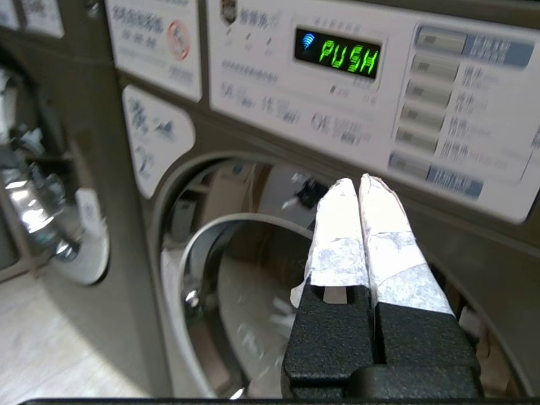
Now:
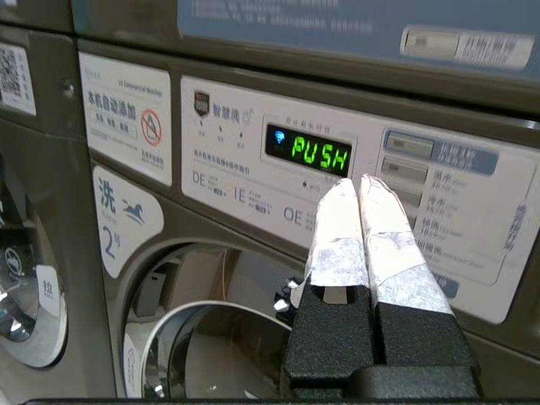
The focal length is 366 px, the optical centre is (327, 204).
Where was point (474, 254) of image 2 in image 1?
[501, 152]
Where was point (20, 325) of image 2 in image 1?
[66, 246]
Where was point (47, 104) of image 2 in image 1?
[73, 24]
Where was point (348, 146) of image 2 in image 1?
[378, 46]
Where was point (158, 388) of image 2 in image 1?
[191, 296]
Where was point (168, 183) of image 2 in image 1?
[197, 98]
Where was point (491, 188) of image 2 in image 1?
[523, 82]
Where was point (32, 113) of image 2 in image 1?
[60, 35]
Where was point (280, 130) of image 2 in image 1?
[309, 33]
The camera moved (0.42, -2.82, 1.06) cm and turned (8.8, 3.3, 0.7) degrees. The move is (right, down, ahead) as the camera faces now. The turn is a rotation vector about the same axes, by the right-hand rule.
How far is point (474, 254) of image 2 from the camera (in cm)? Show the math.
Same point in image 1: (501, 152)
Lens distortion: small
Without the rotation = (501, 152) rotated by (-8.8, -3.3, -0.7) degrees = (474, 207)
Parallax in y = 207 - 254 = -47 px
Pixels from centre = 207 - 204 = 3 px
Depth = (focal length * move down - pixels from centre * move ahead) / parallax = (366 * (-2.82) - 3 * 1.06) / (-47) = (-1032.12 - 3.18) / (-47) = -1035.3 / (-47) = 22.0 cm
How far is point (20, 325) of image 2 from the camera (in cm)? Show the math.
Same point in image 1: (66, 246)
Lens distortion: small
Without the rotation = (66, 246) rotated by (-8.8, -3.3, -0.7) degrees = (25, 311)
Parallax in y = 311 - 325 = -14 px
Pixels from centre = 311 - 204 = 107 px
Depth = (focal length * move down - pixels from centre * move ahead) / parallax = (366 * (-2.82) - 107 * 1.06) / (-14) = (-1032.12 - 113.42) / (-14) = -1145.54 / (-14) = 81.8 cm
